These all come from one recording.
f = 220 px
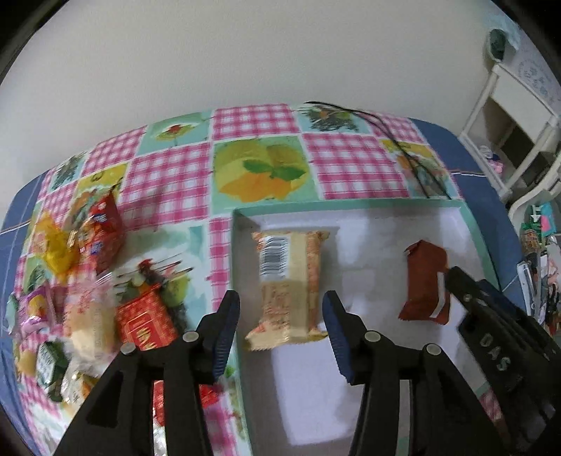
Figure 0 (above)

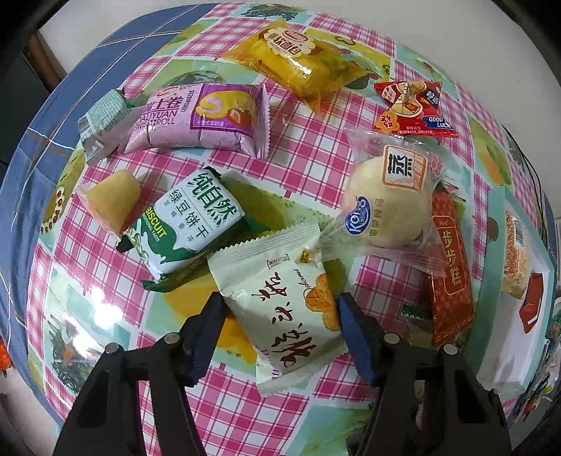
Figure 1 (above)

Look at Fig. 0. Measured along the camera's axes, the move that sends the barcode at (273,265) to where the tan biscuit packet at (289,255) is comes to 12 millimeters to the right, 7 millimeters up and 2 millimeters forward.
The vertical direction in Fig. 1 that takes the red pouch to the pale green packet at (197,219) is down.
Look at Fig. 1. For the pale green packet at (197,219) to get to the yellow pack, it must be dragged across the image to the right.
